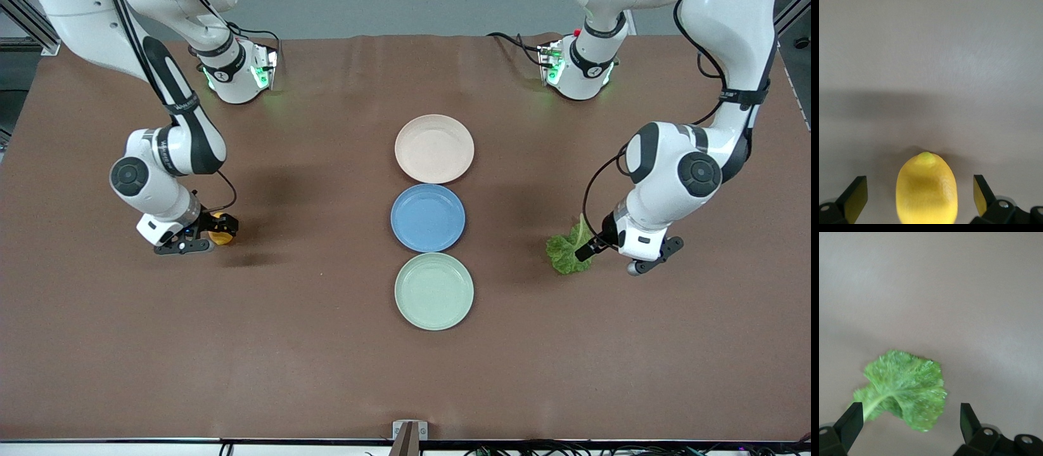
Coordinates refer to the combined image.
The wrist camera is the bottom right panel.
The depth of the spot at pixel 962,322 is 28.3 centimetres.
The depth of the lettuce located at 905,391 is 26.9 centimetres.
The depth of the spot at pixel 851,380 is 27.6 centimetres.
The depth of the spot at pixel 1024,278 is 28.4 centimetres.
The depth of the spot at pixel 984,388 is 30.2 centimetres.
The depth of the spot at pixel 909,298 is 26.9 centimetres.
